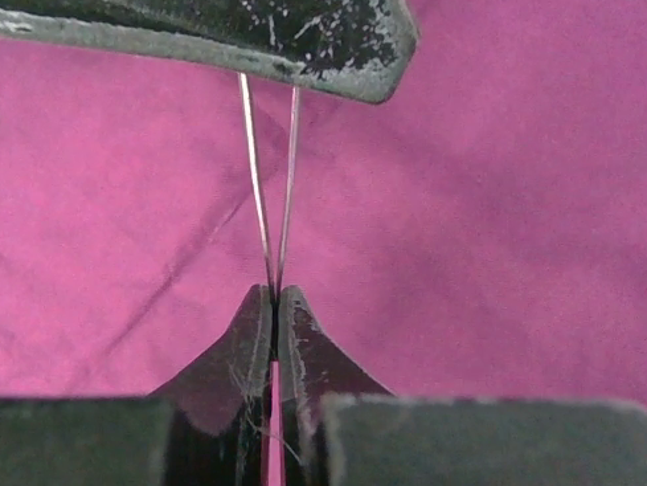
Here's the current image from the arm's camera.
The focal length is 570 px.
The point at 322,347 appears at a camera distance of 10.0 cm.
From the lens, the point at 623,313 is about 26.2 cm away.
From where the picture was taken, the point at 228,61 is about 8.0 cm away.
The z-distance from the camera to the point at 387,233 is 28.1 cm.
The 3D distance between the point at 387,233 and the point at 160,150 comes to 13.0 cm.
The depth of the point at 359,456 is 3.2 cm.
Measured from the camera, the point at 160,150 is 30.5 cm away.
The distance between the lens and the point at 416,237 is 27.9 cm.
